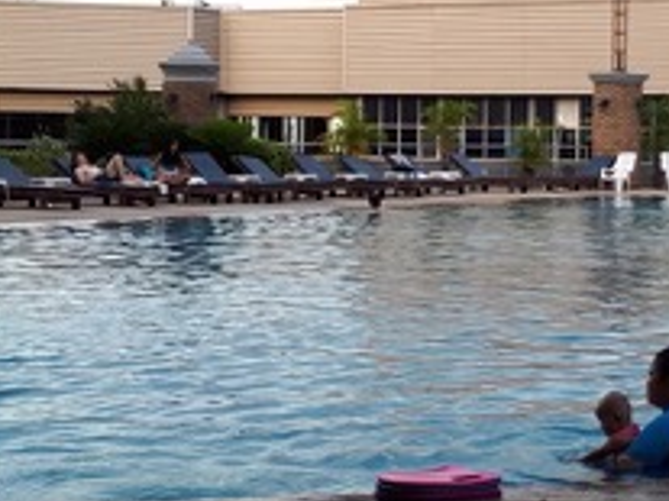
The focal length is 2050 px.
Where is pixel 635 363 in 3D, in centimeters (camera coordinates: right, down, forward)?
(178, 67, 1203)

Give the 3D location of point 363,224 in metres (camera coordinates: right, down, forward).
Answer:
(0.39, -0.34, 26.90)

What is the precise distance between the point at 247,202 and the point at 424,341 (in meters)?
19.5

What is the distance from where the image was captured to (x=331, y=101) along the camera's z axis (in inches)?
2414

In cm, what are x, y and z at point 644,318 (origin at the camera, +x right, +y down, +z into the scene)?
(222, 49, 1458)

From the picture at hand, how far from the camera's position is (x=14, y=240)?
22473mm

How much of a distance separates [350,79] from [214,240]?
37.2 m

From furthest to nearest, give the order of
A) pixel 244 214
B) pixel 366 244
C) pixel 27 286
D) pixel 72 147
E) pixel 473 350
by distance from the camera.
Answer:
pixel 72 147 > pixel 244 214 > pixel 366 244 > pixel 27 286 > pixel 473 350

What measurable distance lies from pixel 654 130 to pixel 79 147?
49.8 feet

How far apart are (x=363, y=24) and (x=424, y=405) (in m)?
49.6

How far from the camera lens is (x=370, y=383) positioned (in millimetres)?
11236

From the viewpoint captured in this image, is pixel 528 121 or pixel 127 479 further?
pixel 528 121

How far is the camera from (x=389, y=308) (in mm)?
15217

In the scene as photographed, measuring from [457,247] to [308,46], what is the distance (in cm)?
3909

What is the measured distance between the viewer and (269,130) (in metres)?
63.3

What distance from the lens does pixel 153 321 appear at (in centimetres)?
1423

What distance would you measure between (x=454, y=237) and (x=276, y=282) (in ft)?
23.2

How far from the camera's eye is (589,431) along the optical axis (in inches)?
376

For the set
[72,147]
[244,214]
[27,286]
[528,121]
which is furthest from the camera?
[528,121]

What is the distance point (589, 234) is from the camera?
25.4 meters

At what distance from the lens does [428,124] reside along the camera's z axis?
50371 mm

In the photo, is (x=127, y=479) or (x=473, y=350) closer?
(x=127, y=479)

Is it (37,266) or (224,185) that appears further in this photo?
(224,185)
